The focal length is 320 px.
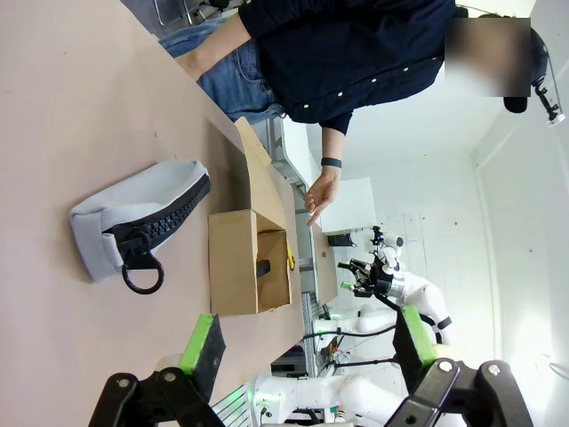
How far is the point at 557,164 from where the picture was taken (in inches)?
65.16

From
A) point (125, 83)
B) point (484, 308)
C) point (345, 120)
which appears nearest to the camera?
point (125, 83)

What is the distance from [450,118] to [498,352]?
8.455ft

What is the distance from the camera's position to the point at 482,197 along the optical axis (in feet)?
10.220

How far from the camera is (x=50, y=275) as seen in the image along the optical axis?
9.52 inches

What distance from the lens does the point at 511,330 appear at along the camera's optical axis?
2537 mm

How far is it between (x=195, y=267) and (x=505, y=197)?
3078mm

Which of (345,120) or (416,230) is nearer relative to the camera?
(345,120)

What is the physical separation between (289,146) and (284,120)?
113mm

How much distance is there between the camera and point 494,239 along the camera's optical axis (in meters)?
2.933

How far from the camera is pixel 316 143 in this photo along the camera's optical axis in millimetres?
3078

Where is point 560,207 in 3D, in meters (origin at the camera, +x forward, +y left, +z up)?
(1.694, -1.969, 0.075)

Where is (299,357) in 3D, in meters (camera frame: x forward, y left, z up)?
(2.243, -0.103, -1.033)

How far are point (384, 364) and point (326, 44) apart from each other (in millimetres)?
3351

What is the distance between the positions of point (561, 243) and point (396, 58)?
2.142 meters

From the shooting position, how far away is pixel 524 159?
6.971ft

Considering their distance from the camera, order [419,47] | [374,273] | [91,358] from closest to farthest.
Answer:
1. [91,358]
2. [419,47]
3. [374,273]

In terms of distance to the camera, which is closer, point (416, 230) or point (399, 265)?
point (399, 265)

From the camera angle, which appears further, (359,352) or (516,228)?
(359,352)

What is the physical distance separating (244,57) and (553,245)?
8.156ft

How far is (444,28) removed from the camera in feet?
1.873

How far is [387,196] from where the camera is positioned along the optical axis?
3.411m

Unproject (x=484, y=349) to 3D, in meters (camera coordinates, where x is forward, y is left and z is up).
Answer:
(2.902, -2.231, -1.463)
